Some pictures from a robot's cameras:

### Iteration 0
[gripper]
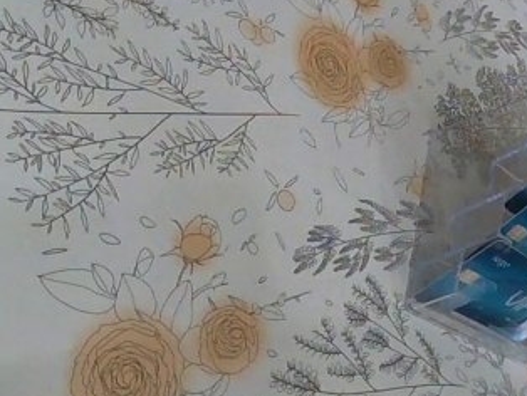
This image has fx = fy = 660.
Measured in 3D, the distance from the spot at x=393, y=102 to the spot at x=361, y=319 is 5 inches.
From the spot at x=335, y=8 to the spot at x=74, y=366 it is 8 inches.
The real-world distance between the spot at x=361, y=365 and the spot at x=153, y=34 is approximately 7 inches.

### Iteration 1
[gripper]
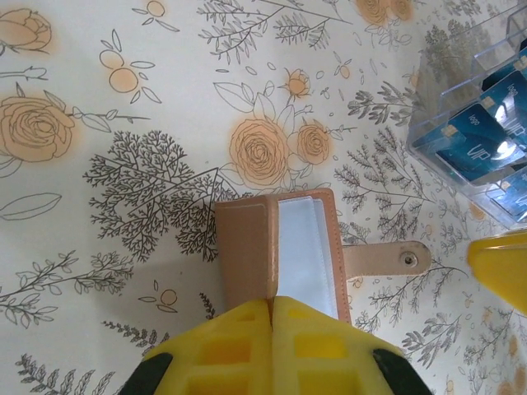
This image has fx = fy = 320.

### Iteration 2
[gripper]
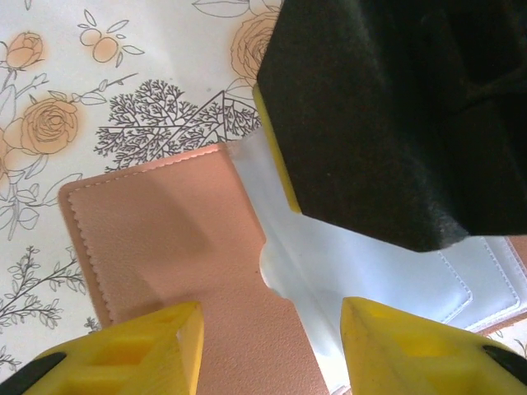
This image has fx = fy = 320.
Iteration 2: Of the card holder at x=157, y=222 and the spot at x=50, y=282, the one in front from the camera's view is the card holder at x=157, y=222.
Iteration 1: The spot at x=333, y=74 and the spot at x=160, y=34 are 5 inches apart.
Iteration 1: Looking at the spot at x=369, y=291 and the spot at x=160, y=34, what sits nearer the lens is the spot at x=160, y=34.
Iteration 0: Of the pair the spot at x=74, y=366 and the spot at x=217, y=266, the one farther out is the spot at x=217, y=266.
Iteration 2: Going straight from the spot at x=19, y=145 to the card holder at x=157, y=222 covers 4 inches.
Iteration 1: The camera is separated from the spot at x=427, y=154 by 10 inches.
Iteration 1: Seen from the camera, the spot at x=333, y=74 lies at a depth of 9 inches.
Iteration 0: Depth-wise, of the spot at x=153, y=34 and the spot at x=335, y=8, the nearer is the spot at x=153, y=34.
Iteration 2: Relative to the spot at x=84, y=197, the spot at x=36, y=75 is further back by 2 inches.
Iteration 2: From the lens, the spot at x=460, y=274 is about 5 inches away.
